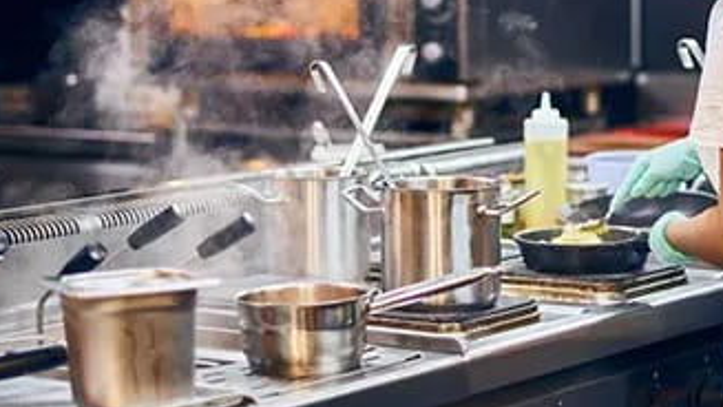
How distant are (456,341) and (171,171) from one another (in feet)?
8.38

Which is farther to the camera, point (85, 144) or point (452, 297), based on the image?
point (85, 144)

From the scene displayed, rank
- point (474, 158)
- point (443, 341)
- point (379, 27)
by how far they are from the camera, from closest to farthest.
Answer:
point (443, 341) → point (474, 158) → point (379, 27)

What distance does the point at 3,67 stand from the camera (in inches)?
309

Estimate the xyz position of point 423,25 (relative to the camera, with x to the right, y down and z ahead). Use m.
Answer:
(0.16, -0.47, 5.90)

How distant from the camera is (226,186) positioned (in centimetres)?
420

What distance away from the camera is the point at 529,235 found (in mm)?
4096

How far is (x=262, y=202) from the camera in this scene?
4136 millimetres

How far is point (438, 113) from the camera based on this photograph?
19.7 ft

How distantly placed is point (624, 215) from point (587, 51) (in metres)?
2.04

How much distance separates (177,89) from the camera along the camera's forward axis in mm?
6408

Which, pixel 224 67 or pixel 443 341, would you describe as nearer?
pixel 443 341

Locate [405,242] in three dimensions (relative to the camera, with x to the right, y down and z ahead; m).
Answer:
(0.08, 0.07, 3.85)

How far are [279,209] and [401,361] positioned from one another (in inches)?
26.2

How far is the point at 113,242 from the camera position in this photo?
3.96m

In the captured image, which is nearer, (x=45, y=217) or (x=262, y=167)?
(x=45, y=217)

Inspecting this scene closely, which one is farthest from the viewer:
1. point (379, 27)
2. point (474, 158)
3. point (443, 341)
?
point (379, 27)

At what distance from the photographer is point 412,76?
594cm

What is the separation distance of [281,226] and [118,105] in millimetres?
2938

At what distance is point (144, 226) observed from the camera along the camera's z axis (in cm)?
399

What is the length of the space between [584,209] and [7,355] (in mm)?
1570

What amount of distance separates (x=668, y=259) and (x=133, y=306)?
1172mm

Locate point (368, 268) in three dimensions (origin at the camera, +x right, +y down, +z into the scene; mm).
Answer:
(12, 118, 4095)
